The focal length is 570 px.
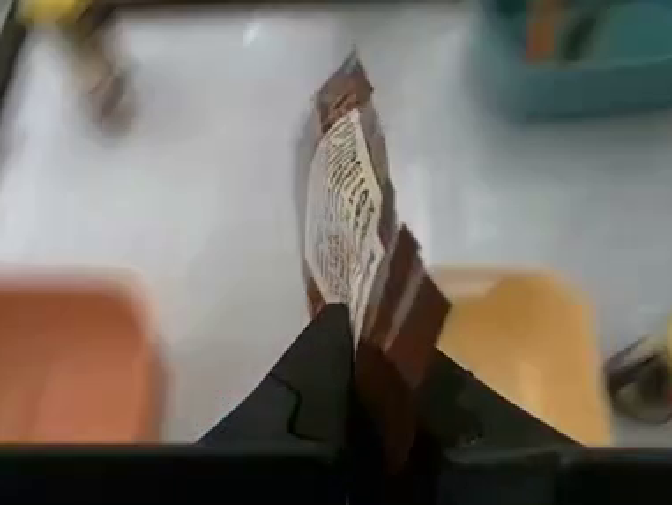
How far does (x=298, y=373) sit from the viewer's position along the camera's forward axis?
75mm

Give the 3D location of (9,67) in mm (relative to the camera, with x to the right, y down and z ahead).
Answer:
(-326, -184, 543)

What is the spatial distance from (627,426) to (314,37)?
41.5 centimetres

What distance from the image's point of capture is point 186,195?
47.5 centimetres

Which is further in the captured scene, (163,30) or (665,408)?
(163,30)

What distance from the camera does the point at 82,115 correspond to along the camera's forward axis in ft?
1.70

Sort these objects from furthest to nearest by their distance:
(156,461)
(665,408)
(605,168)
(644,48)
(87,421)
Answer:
(644,48) > (605,168) > (87,421) > (665,408) > (156,461)

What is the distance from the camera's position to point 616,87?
439 mm

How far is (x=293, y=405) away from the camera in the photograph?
6.6 centimetres

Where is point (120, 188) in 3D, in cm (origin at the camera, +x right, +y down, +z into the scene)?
(-18.6, -5.6, 48.1)

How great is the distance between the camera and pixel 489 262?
1.434 feet

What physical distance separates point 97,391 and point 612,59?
0.51m

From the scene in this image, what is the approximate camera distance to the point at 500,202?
0.46 meters

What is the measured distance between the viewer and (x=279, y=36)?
549mm

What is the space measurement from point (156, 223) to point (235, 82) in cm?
15.8

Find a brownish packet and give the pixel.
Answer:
(350, 226)

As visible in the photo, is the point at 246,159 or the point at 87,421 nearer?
the point at 87,421

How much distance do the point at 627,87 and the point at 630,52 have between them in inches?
3.87
